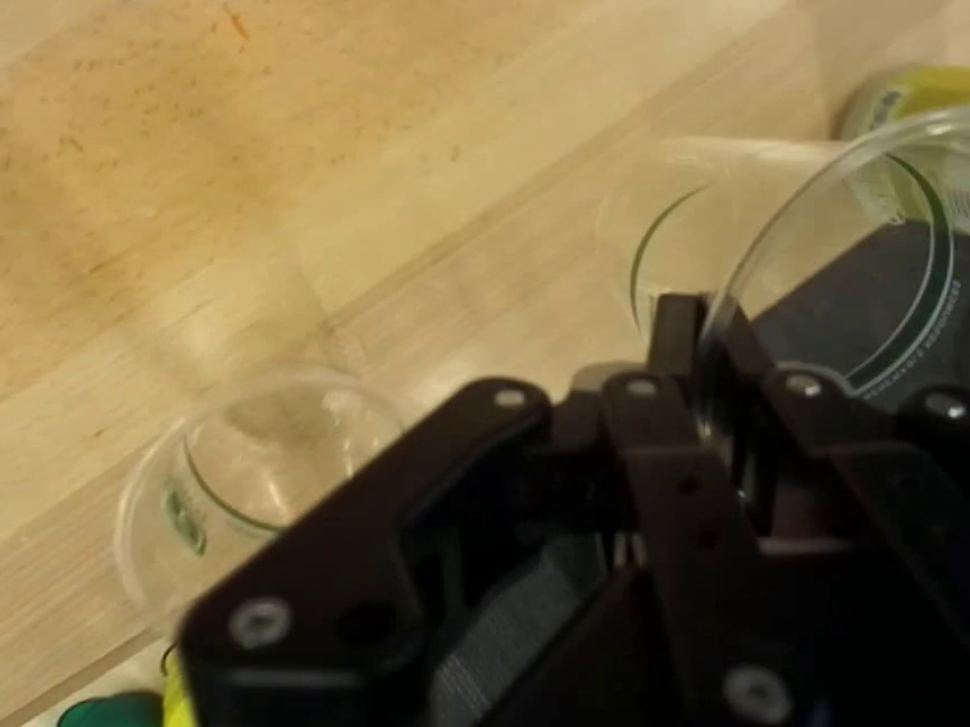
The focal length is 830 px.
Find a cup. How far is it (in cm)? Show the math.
Pixel: (273, 440)
Edge pixels: (119, 576), (347, 377)
Span in pixels = sqrt((347 - 119)^2 + (576 - 377)^2) = 303 px
Real span: about 11.8 cm
Depth = focal length * real span / span in pixels = 830 * 11.8 / 303 = 32.3 cm
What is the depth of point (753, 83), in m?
0.360
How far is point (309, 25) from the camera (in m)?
0.291
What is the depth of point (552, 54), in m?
0.325
